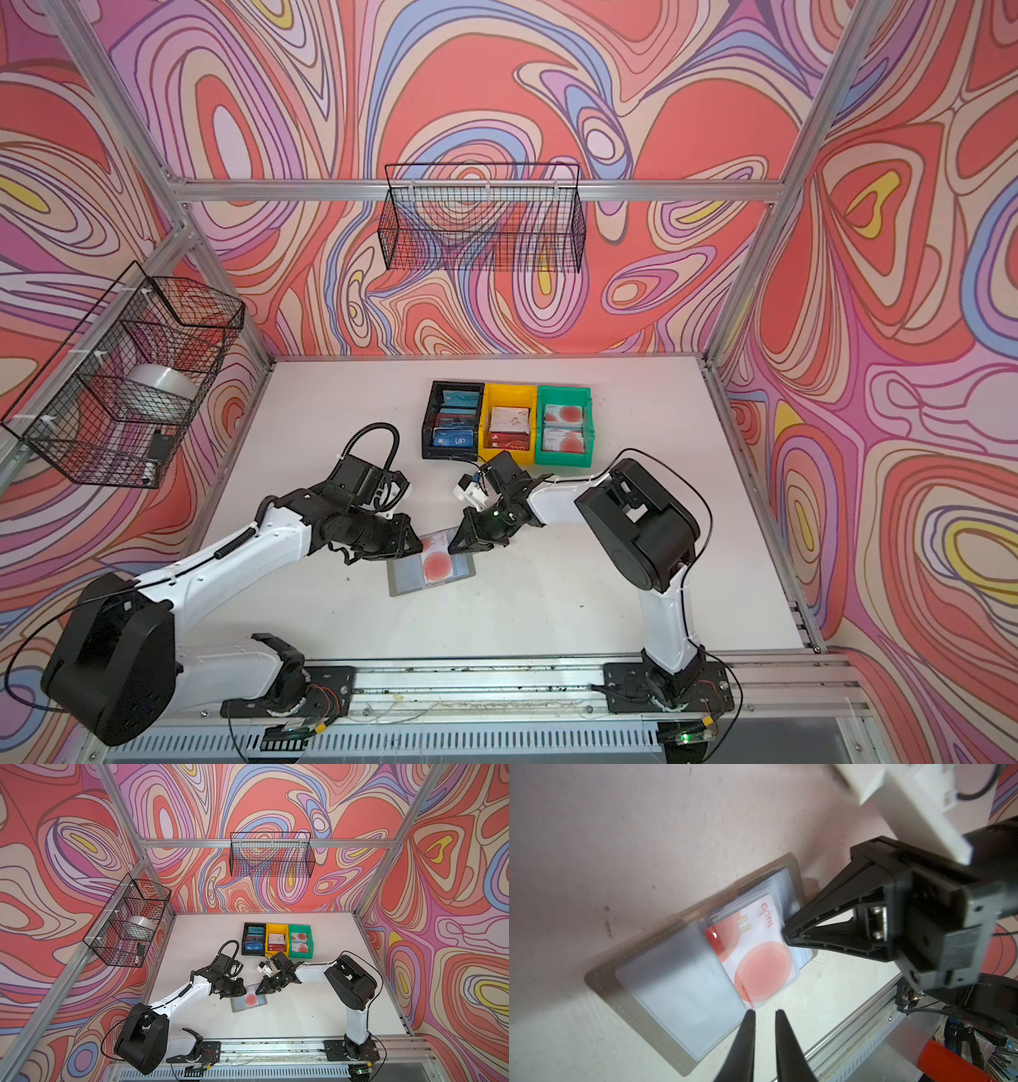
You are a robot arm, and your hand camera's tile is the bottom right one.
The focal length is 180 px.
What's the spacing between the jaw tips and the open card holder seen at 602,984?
Around 0.10 m, I'd say.
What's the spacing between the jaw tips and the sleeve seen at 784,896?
Around 0.09 m, I'd say.
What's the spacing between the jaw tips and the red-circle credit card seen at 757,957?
Around 0.06 m, I'd say.
